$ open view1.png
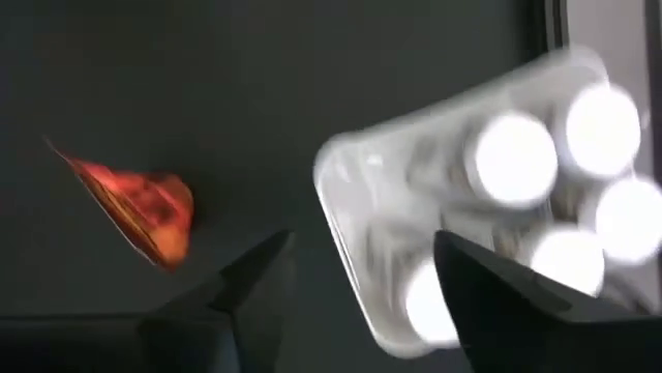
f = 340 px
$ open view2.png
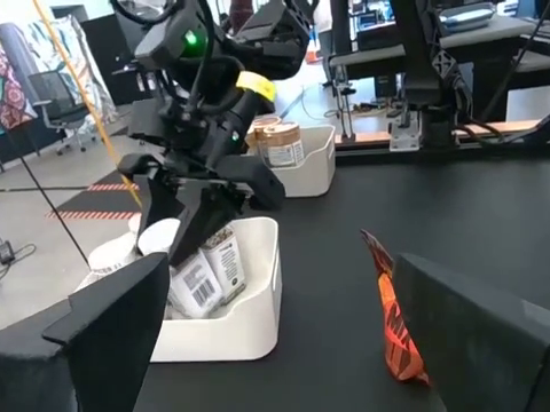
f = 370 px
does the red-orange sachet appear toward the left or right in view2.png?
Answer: right
